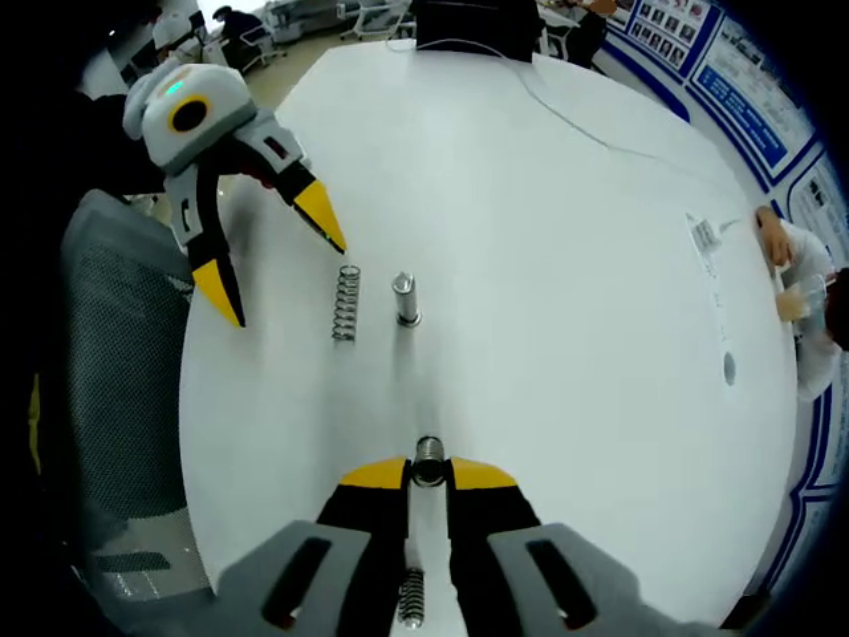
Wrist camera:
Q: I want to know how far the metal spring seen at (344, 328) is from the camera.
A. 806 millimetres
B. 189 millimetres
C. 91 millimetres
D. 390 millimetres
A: B.
